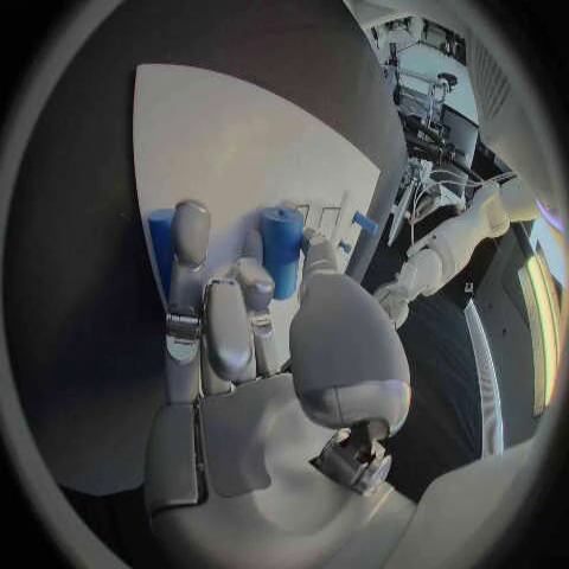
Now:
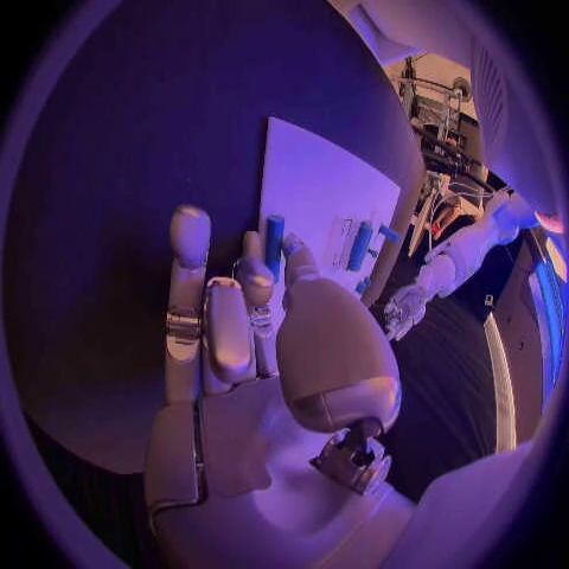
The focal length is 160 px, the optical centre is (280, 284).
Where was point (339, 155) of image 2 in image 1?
[286, 111]
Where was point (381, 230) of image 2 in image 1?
[356, 220]
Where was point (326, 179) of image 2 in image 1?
[264, 146]
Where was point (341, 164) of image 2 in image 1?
[291, 124]
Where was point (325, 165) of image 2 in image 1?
[259, 124]
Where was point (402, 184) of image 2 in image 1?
[383, 167]
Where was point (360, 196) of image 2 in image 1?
[327, 174]
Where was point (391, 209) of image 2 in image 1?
[370, 195]
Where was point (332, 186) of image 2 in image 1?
[276, 157]
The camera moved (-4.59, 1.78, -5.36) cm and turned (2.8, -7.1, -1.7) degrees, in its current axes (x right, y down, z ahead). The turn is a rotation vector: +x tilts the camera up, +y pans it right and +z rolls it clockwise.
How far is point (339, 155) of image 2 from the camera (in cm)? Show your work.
In image 1: (286, 111)
Lens distortion: too large to triangulate
Estimated depth ≈ 14.7 cm
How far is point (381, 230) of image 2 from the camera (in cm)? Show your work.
In image 1: (356, 220)
Lens distortion: too large to triangulate
Estimated depth ≈ 28.5 cm
